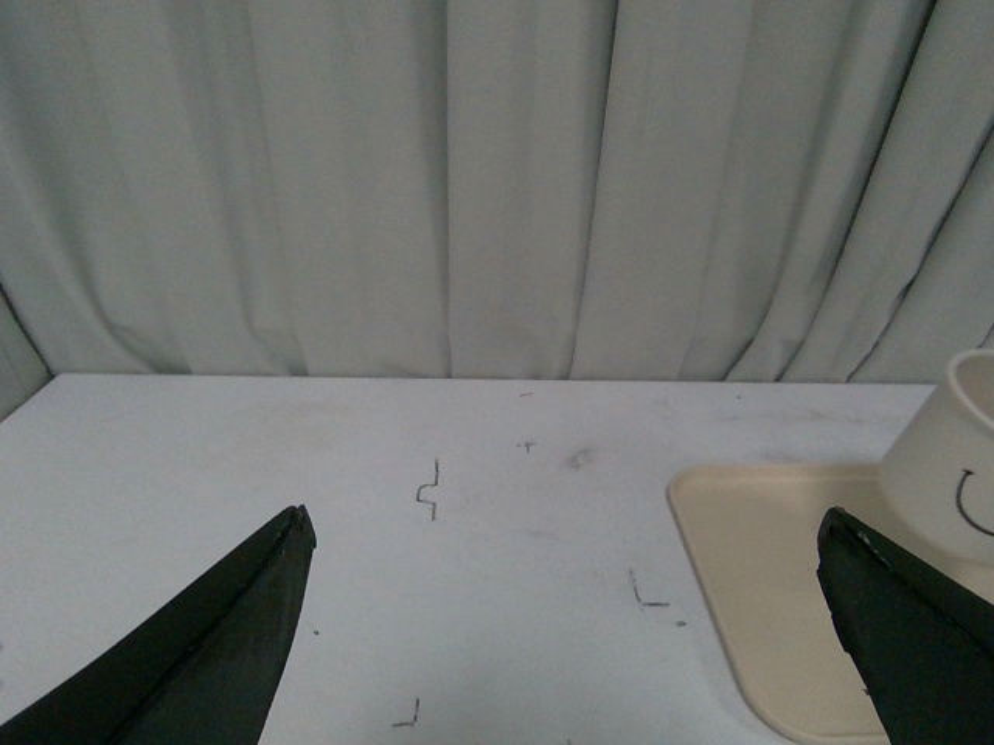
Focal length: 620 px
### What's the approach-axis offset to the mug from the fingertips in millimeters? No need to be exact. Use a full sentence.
Projected onto the approach axis, the distance from the fingertips to the mug comes to 208 mm.

